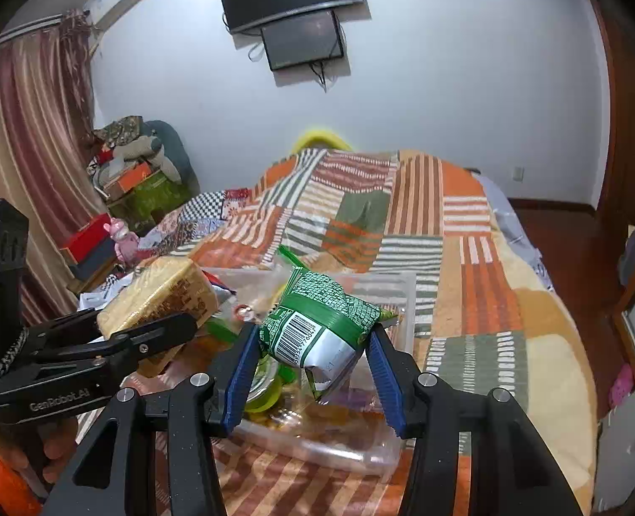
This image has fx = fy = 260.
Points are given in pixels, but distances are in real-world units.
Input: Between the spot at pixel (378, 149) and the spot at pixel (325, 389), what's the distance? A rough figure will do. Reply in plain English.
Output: Somewhere around 149 centimeters.
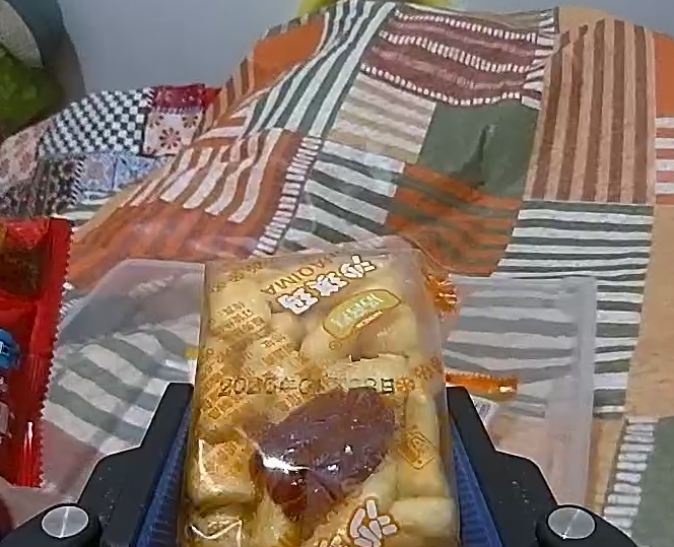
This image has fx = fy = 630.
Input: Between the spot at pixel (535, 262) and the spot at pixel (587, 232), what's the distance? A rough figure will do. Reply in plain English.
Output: Somewhere around 6 centimeters.
